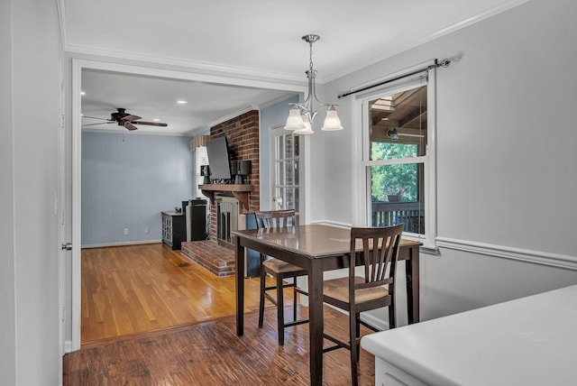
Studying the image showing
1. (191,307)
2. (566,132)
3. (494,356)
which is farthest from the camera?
(191,307)

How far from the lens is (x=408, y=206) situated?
3.21 meters

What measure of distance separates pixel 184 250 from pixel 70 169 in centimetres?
415

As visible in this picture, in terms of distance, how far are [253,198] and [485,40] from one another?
374 cm

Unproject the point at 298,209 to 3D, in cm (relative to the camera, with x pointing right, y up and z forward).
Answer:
(12, -20, 467)

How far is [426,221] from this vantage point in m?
2.94

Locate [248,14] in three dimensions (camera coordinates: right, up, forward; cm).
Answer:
(-25, 113, 251)

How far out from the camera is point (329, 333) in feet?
10.7

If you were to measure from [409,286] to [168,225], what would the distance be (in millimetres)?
6062

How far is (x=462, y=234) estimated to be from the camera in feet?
8.67

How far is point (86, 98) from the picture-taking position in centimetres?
513

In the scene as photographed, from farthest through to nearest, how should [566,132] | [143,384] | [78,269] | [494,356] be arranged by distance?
1. [78,269]
2. [143,384]
3. [566,132]
4. [494,356]

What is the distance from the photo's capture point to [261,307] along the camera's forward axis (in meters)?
3.38

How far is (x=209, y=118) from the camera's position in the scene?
21.8ft

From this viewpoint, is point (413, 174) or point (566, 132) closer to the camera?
point (566, 132)

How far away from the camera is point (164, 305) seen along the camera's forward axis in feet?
13.4

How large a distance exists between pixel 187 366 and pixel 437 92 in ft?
8.48

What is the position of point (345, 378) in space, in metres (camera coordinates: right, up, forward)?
(0.37, -1.19, 2.53)

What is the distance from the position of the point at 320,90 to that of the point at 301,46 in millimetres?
1052

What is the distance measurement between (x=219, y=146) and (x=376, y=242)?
450cm

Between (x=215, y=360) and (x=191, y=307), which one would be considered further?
(x=191, y=307)

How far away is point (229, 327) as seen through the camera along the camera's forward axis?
341cm

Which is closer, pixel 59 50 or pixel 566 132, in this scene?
pixel 566 132
